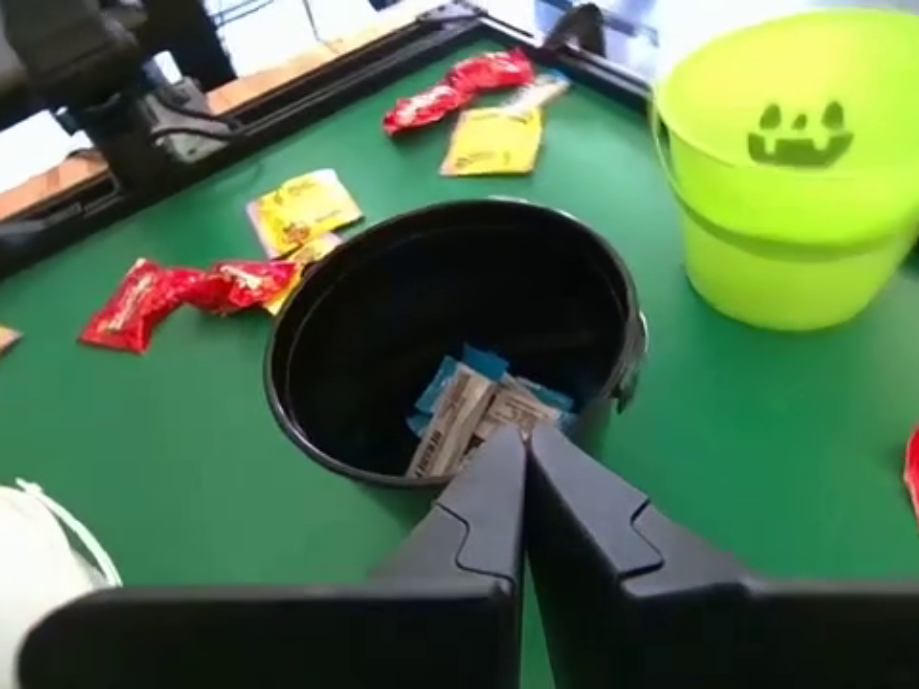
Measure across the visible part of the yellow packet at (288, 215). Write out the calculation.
Actual size ≈ 7.8 cm
Opposite edges: (257, 231), (345, 189)
Apparent size = √((345 − 257)² + (231 − 189)²) = 98 px
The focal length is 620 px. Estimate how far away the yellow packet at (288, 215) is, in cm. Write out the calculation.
Depth = focal length × actual size ÷ apparent size = 620 × 7.8 ÷ 98 = 49.3 cm
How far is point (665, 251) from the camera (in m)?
0.402
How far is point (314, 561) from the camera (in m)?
0.308
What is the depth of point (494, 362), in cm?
30.3
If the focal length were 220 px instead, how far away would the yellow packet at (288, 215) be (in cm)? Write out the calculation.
Depth = focal length × actual size ÷ apparent size = 220 × 7.8 ÷ 98 = 17.5 cm
